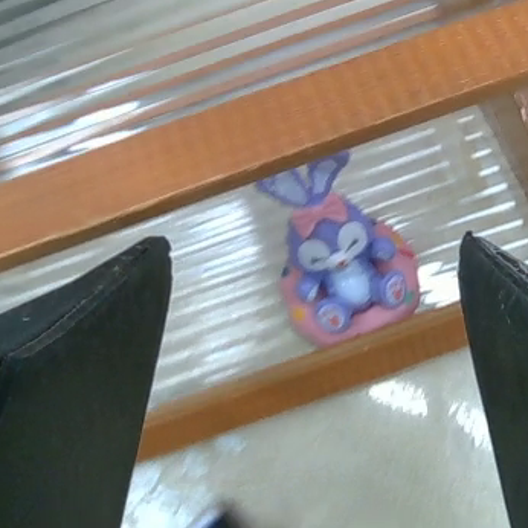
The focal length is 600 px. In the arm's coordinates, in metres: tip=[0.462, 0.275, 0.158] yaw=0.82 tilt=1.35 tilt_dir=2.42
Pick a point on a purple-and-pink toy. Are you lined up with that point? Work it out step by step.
Purple-and-pink toy: at (351, 270)
Spot straight below the gripper: (352, 345)
Gap right in the image: about 0.001 m
Gap up in the image: about 0.028 m
Image right, in the arm's axes = (cos(yaw), sin(yaw)) = (cos(0.82), sin(0.82)) = (0.682, 0.731)
Image up, in the arm's axes = (-sin(yaw), cos(yaw)) = (-0.731, 0.682)
Move = gap right * image right + gap up * image up = 0.001 * (0.682, 0.731) + 0.028 * (-0.731, 0.682) = (-0.020, 0.020) m
Goal = tip + move = (0.462, 0.275) + (-0.020, 0.020) = (0.442, 0.295) m
Distance to move = sqrt((-0.020)^2 + 0.020^2) = 0.028 m
Lined up (within 0.02 m)? 0.028 >= 0.02, so no
